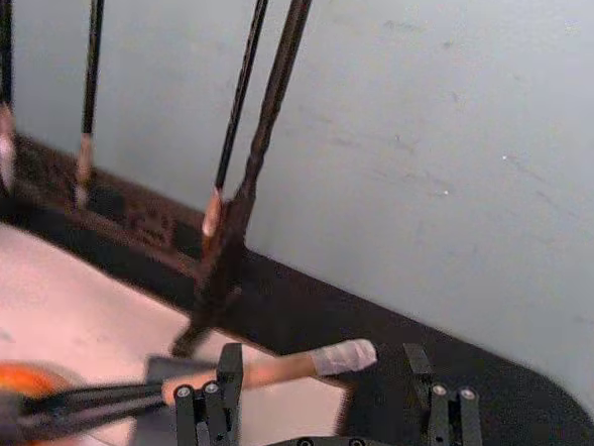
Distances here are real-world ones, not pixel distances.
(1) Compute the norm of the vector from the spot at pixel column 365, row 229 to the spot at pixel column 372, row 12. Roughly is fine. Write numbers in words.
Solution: Twenty-two centimetres
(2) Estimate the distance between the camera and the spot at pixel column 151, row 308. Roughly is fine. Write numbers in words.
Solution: Thirty-six centimetres
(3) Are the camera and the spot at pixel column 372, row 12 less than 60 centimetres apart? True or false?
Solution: True
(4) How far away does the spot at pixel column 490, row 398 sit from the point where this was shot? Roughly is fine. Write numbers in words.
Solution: Thirty-seven centimetres
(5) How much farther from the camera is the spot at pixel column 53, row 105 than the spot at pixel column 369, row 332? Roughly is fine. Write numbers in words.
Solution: Twelve centimetres
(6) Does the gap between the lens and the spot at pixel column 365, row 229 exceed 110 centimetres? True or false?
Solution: False
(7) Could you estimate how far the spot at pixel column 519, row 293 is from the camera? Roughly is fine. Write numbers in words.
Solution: Forty-two centimetres
